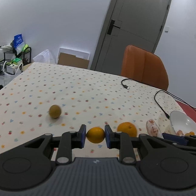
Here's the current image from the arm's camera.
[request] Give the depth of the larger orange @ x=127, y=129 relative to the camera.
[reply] From where the picture was taken, the larger orange @ x=127, y=129 is about 19.9 centimeters away.
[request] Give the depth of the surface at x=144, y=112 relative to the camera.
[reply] From where the picture was taken, the surface at x=144, y=112 is about 31.6 centimeters away.
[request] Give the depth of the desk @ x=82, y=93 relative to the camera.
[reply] From where the picture was taken, the desk @ x=82, y=93 is about 30.8 centimeters away.
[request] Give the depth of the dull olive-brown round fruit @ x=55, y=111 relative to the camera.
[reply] From where the picture was taken, the dull olive-brown round fruit @ x=55, y=111 is about 20.3 centimeters away.
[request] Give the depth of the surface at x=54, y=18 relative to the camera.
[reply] From where the picture was taken, the surface at x=54, y=18 is about 119.6 centimeters away.
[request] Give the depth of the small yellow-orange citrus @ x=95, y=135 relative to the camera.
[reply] From where the picture was taken, the small yellow-orange citrus @ x=95, y=135 is about 12.7 centimeters away.
